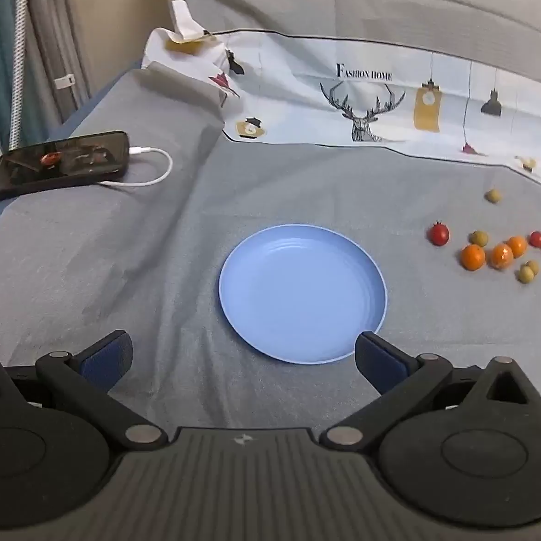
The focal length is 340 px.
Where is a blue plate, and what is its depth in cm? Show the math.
Position in the image: (300, 289)
Endpoints: (219, 294), (386, 294)
Size in the image = 386 - 219 = 167 px
Real size ~ 19.6 cm
Distance from the camera = focal length * real size / size in the image = 340 * 19.6 / 167 = 39.9 cm
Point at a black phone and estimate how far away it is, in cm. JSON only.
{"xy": [90, 158], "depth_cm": 31.8}
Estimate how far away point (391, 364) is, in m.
0.105
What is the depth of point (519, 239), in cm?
42.5
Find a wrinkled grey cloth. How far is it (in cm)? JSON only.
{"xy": [77, 264], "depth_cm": 26.5}
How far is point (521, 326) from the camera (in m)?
0.355
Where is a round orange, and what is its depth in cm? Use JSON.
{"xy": [472, 256], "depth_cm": 41.7}
